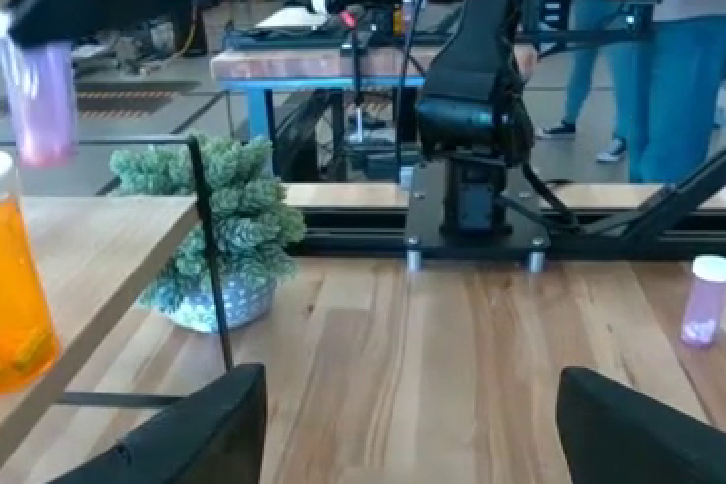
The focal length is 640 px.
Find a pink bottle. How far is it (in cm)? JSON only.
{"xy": [713, 270], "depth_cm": 42.6}
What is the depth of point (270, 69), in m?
1.56
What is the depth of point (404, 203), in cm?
68.1
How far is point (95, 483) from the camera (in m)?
0.06
